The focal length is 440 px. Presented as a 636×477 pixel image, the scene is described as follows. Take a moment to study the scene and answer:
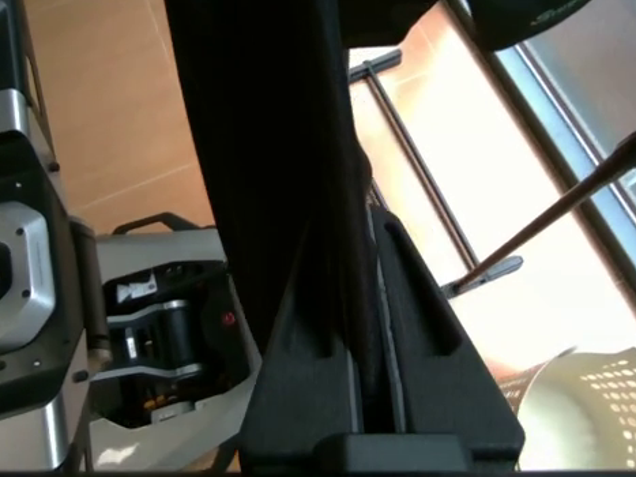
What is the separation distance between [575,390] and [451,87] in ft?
2.934

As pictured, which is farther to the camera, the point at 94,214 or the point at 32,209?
the point at 94,214

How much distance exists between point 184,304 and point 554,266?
948 mm

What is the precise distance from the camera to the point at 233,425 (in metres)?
0.904

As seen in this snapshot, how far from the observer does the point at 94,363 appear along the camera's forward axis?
0.484 m

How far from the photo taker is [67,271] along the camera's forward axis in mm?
435

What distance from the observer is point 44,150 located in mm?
459

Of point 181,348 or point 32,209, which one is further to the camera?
point 181,348

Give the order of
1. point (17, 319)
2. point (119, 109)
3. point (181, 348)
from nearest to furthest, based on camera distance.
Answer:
point (17, 319) → point (181, 348) → point (119, 109)

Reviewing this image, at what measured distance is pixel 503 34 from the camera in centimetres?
65.8

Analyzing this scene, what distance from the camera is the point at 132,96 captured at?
4.612ft

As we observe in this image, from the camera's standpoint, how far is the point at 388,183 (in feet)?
4.099

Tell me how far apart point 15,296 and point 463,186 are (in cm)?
110.2

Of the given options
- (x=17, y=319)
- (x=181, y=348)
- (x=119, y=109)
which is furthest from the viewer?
(x=119, y=109)

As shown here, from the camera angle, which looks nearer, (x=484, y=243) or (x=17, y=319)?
(x=17, y=319)

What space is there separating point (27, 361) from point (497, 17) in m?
0.717

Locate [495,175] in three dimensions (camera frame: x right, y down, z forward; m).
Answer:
(0.500, -0.178, 1.236)

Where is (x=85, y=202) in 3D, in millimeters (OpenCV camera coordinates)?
(-693, -108, 1312)

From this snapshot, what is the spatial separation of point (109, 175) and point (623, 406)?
149.6 centimetres

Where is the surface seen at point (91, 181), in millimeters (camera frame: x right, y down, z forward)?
(-682, -171, 1330)

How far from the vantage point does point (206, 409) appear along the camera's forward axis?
0.919 metres

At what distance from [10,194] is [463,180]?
1.086 meters

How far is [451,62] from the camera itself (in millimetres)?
1346
